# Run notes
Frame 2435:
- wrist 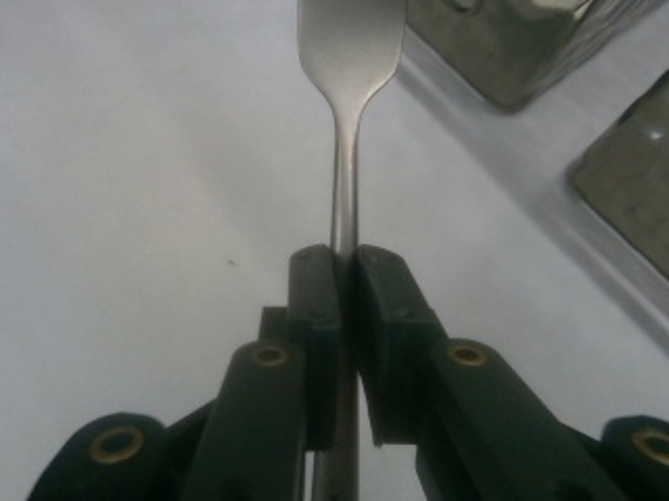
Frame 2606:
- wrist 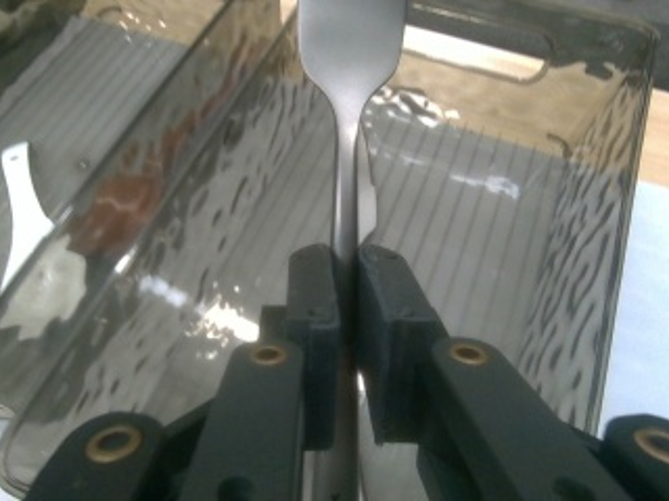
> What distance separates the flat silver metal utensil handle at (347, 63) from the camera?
8.6 centimeters
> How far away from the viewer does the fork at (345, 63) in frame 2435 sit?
8.8 centimeters
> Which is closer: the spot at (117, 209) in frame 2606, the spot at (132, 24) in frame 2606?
the spot at (117, 209) in frame 2606
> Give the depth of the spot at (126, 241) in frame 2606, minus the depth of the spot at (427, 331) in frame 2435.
12.9 centimeters
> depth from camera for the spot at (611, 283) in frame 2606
15.3 centimeters
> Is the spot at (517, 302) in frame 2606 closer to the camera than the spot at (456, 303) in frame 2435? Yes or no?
no
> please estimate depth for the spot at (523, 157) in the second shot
26.9 centimeters
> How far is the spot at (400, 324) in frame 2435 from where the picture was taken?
6.9 centimeters
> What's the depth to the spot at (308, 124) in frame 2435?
20.9 centimeters
